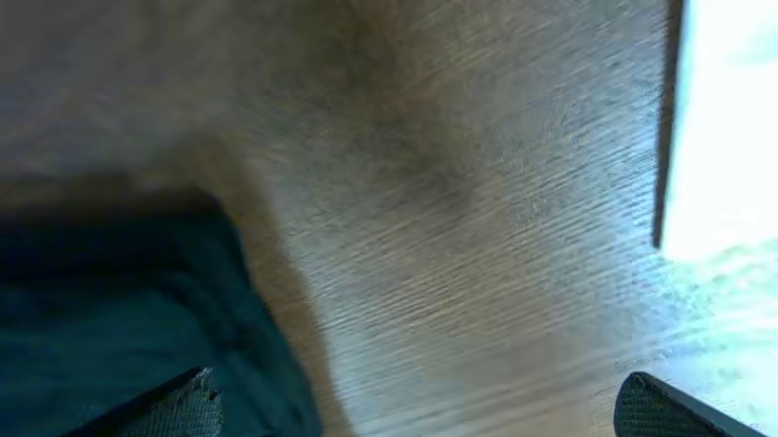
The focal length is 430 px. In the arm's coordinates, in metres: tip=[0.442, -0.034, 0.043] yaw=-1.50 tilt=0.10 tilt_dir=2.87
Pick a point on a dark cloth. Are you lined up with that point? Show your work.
Dark cloth: pixel (133, 307)
Going straight down, the gripper lands at: (423, 268)
Error right in the picture ≈ -0.096 m
Error up in the picture ≈ -0.014 m
Picture right, in the arm's axes = (cos(yaw), sin(yaw)) = (cos(-1.50), sin(-1.50)) = (0.071, -0.997)
Picture up, in the arm's axes = (-sin(yaw), cos(yaw)) = (0.997, 0.071)
Move = error right · picture right + error up · picture up = -0.096 · (0.071, -0.997) + (-0.014) · (0.997, 0.071) = (-0.021, 0.095) m
Goal = tip + move = (0.442, -0.034) + (-0.021, 0.095) = (0.421, 0.061) m
Distance to move = √((-0.021)² + 0.095²) = 0.097 m
Lined up (within 0.02 m)? 0.097 ≥ 0.02, so no
